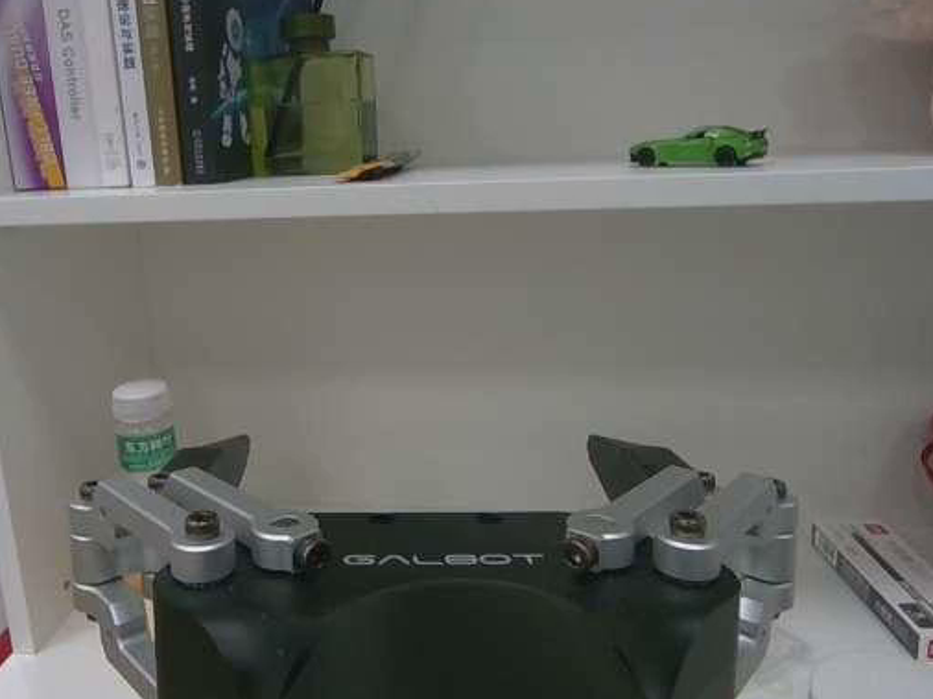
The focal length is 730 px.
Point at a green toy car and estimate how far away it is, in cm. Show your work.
Position in the image: (697, 146)
Edges: (631, 146), (767, 146)
Span in pixels = 767 - 631 = 136 px
Real span: about 8.1 cm
Distance = focal length * real span / span in pixels = 730 * 8.1 / 136 = 43.5 cm
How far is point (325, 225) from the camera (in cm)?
68.6
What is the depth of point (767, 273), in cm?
63.3
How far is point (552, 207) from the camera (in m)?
0.42
